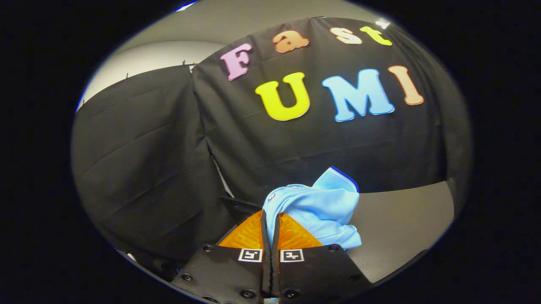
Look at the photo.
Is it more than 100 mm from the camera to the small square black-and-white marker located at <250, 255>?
no
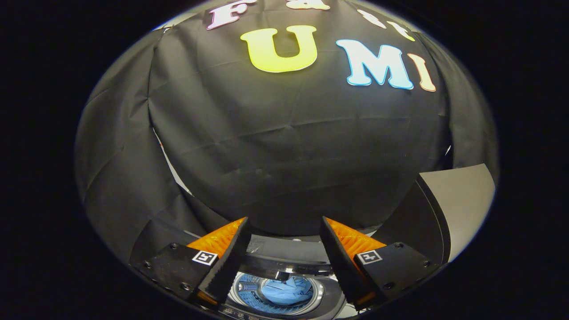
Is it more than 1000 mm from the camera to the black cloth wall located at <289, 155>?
no
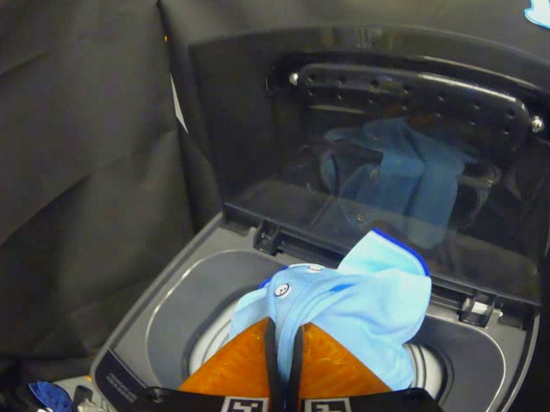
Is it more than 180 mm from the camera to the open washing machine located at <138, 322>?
yes
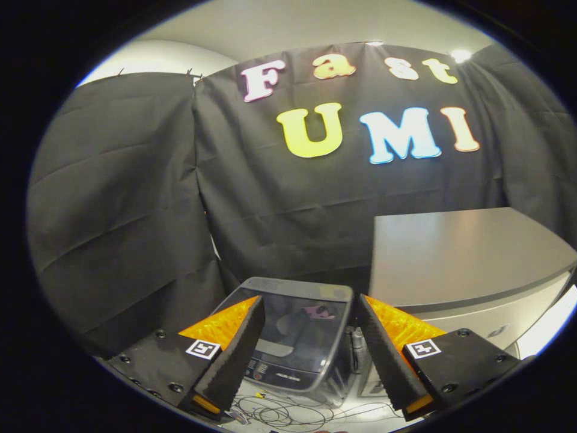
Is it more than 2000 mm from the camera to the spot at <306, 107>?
no
